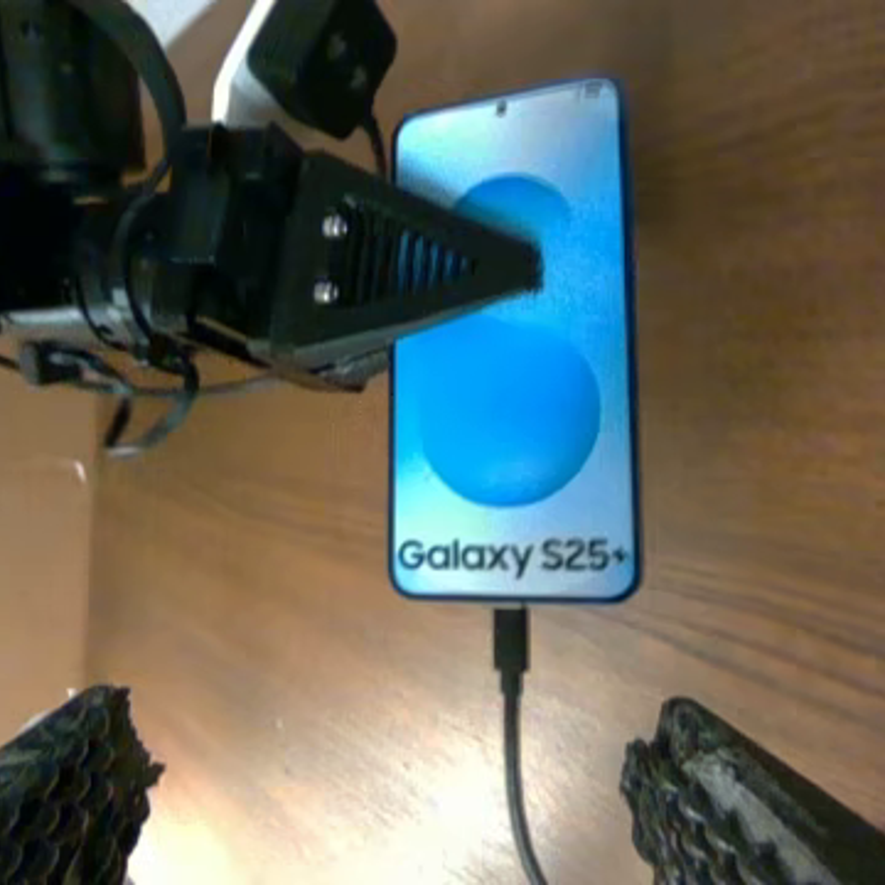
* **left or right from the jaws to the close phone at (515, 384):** Right
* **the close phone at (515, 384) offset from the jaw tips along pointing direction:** 147mm
